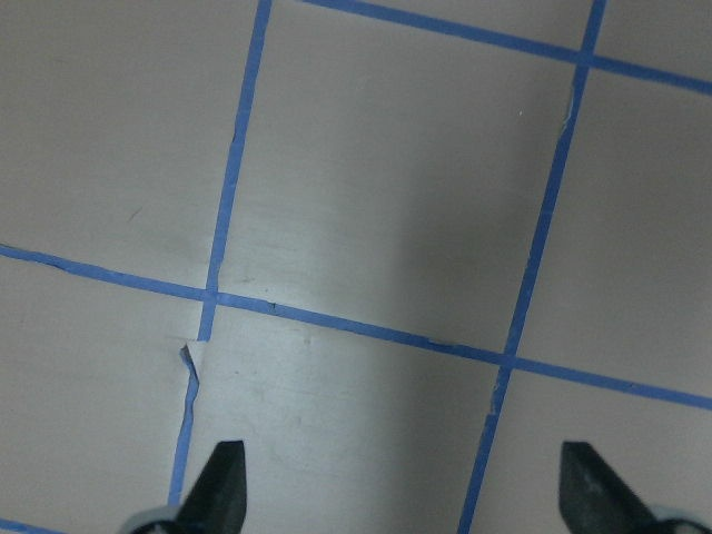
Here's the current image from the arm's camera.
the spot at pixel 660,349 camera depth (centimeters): 40.7
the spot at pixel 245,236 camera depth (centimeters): 41.5
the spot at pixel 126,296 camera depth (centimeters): 42.9
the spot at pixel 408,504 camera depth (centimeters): 44.0
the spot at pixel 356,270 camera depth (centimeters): 41.4
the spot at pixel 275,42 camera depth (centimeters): 39.2
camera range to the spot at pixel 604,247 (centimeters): 39.9
